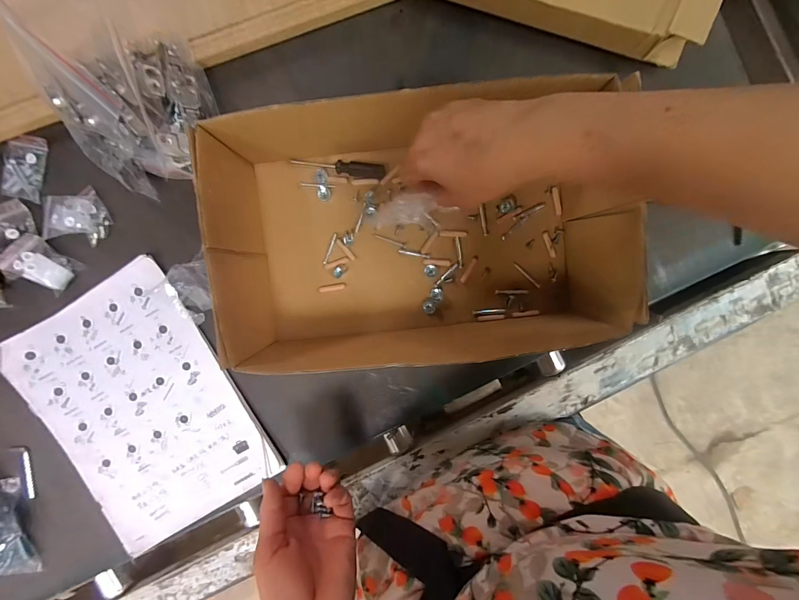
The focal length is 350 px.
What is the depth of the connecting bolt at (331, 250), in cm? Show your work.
Edges: (336, 233), (324, 264)
True size across the view ≈ 3.6 cm
Size in pixels = √((336 − 324)² + (264 − 233)²) = 33 px
Depth = focal length × true size ÷ size in pixels = 350 × 3.6 ÷ 33 = 38.2 cm
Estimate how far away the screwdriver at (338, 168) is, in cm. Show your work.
Edges: (289, 162), (387, 172)
True size across the view ≈ 10.3 cm
Size in pixels = √((387 − 289)² + (172 − 162)²) = 99 px
Depth = focal length × true size ÷ size in pixels = 350 × 10.3 ÷ 99 = 36.4 cm
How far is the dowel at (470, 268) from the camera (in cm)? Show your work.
Edges: (477, 256), (461, 283)
True size across the view ≈ 3.4 cm
Size in pixels = √((477 − 461)² + (283 − 256)²) = 31 px
Depth = focal length × true size ÷ size in pixels = 350 × 3.4 ÷ 31 = 38.4 cm
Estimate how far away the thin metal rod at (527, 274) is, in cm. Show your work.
Edges: (513, 262), (540, 288)
True size across the view ≈ 4.0 cm
Size in pixels = √((540 − 513)² + (288 − 262)²) = 37 px
Depth = focal length × true size ÷ size in pixels = 350 × 4.0 ÷ 37 = 37.8 cm
